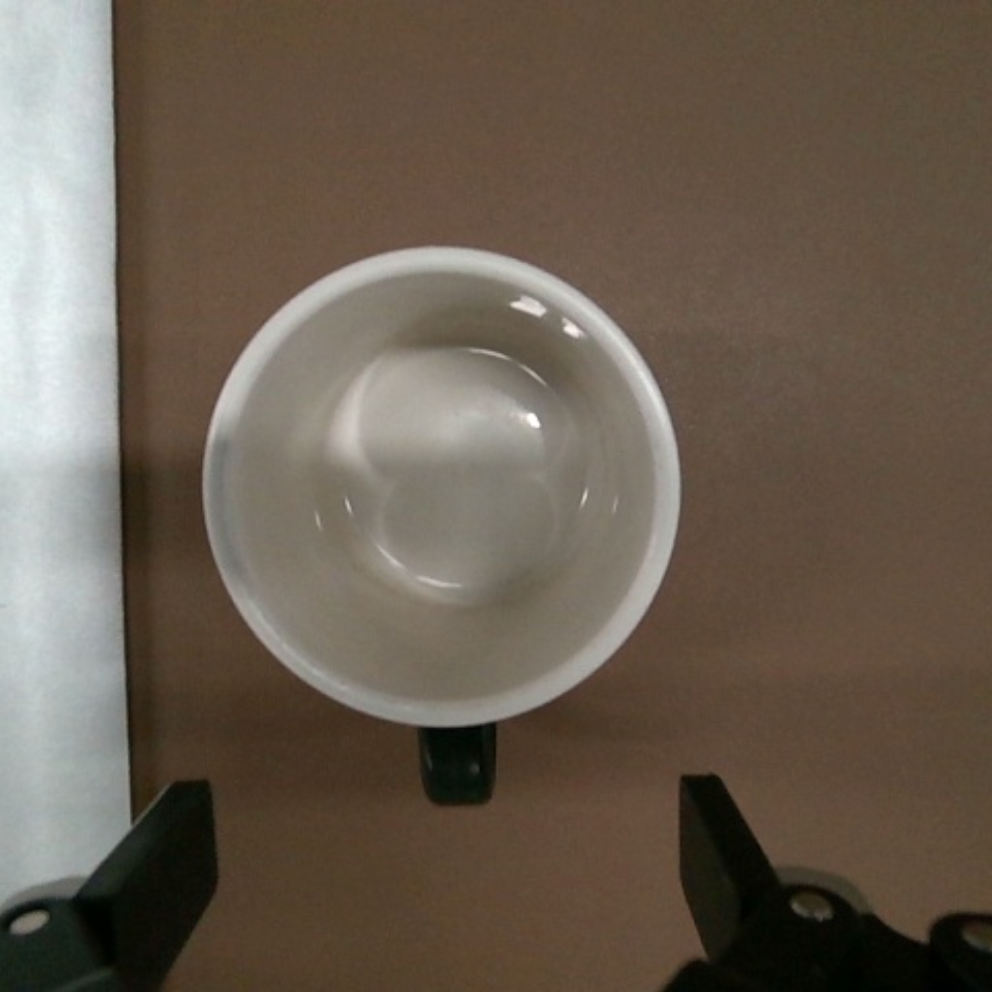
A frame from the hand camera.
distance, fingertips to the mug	10.2 cm
